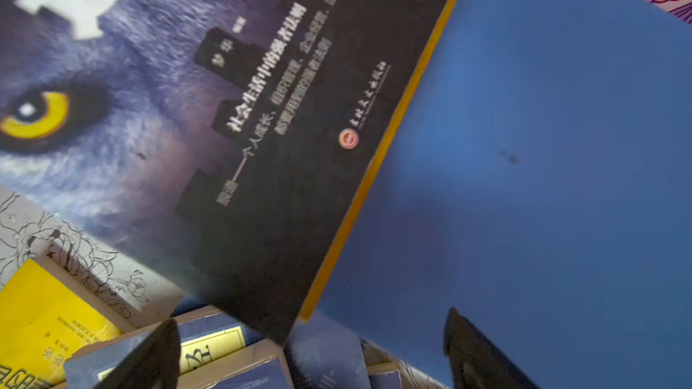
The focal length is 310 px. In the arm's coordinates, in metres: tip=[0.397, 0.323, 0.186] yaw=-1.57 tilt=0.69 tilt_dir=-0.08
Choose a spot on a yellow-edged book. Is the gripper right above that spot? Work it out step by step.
Yellow-edged book: pixel (44, 317)
Where the gripper would land: (311, 315)
Offset right in the picture ~ -0.192 m
Offset up in the picture ~ -0.028 m
Picture right, in the arm's axes = (cos(yaw), sin(yaw)) = (cos(-1.57), sin(-1.57)) = (0.001, -1.000)
Picture up, in the arm's axes = (-sin(yaw), cos(yaw)) = (1.000, 0.001)
Move = offset right * picture right + offset up * picture up = -0.192 * (0.001, -1.000) + (-0.028) * (1.000, 0.001) = (-0.028, 0.192) m
Goal = tip + move = (0.397, 0.323) + (-0.028, 0.192) = (0.369, 0.515) m
Distance to move = sqrt((-0.028)**2 + 0.192**2) = 0.194 m
Lined up (within 0.02 m)? 0.194 >= 0.02, so no
